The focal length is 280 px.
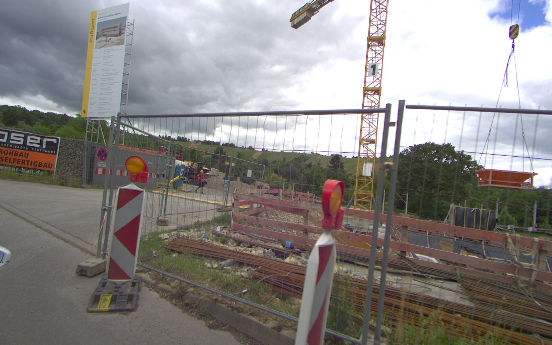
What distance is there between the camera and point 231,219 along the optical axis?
809 centimetres

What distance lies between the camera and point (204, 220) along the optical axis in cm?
795

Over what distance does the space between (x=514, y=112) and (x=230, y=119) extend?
2.20 m

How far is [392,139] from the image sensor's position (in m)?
2.14

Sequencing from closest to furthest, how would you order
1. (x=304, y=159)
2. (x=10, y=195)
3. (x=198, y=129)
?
(x=304, y=159) → (x=198, y=129) → (x=10, y=195)

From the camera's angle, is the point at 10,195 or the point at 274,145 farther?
the point at 10,195

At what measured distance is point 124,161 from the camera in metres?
3.70

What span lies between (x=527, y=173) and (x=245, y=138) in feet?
73.4

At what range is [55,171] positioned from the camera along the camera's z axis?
11908 millimetres

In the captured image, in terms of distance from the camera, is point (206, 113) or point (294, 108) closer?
point (294, 108)

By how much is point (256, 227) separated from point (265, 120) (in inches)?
332

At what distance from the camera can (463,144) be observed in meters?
1.92

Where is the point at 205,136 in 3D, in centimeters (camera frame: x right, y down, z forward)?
(-75, -43, 295)

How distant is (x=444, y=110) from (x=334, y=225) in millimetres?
17240

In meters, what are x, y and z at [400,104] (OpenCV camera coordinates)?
(0.90, -0.53, 2.08)

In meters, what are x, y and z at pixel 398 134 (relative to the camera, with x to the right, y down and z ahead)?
(0.87, -0.31, 2.04)

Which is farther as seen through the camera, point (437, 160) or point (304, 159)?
point (437, 160)

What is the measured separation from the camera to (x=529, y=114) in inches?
70.1

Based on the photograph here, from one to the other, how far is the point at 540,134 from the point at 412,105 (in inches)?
29.7

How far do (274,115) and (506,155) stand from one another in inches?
67.8

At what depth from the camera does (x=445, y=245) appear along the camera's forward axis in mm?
42547

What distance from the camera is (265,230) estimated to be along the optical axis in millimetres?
11303

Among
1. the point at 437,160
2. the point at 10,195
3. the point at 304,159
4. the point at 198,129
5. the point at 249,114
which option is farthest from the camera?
the point at 437,160
